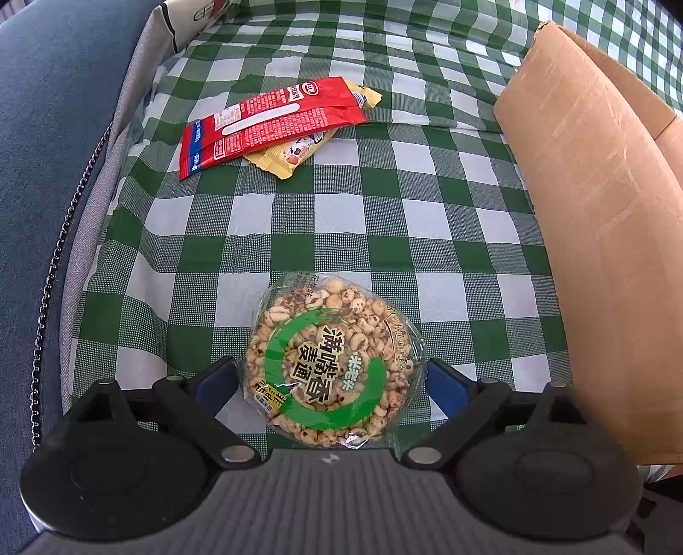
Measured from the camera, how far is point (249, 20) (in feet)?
0.986

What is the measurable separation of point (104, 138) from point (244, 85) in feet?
0.440

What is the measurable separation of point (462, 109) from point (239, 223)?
24.0 centimetres

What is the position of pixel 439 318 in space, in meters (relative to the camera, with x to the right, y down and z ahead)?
(0.064, 0.020, 0.183)

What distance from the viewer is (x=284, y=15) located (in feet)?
1.024

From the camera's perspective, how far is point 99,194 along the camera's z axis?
17.0 centimetres

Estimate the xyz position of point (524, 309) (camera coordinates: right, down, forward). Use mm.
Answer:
(134, 17, 192)

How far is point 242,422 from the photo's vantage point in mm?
150

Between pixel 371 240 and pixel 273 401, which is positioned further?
pixel 371 240

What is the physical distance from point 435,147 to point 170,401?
0.255 meters

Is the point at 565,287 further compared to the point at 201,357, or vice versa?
the point at 565,287

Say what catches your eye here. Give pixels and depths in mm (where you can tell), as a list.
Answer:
- red snack packet (269,124): 199 mm
- chain (60,242)
- green ring (335,363)
- open cardboard box (598,222): 153 mm

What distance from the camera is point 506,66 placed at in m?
0.308

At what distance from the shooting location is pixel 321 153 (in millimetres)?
221

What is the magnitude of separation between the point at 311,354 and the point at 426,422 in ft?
0.267

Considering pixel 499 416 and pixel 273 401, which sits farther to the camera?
pixel 273 401

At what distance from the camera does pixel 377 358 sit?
0.134 metres

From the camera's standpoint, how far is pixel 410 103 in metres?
0.255
